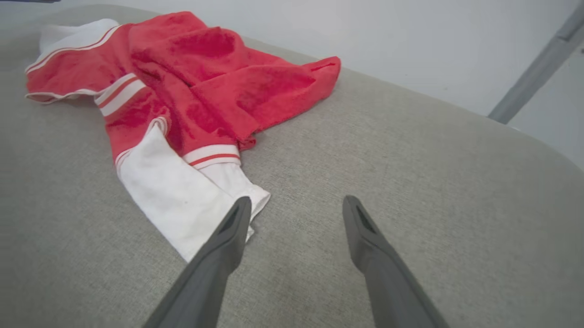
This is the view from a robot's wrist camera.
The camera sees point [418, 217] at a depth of 20 centimetres.
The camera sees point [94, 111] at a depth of 25 centimetres.
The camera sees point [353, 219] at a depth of 9 centimetres.
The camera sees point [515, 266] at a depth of 18 centimetres.
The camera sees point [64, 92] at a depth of 26 centimetres.
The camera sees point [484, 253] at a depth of 19 centimetres.
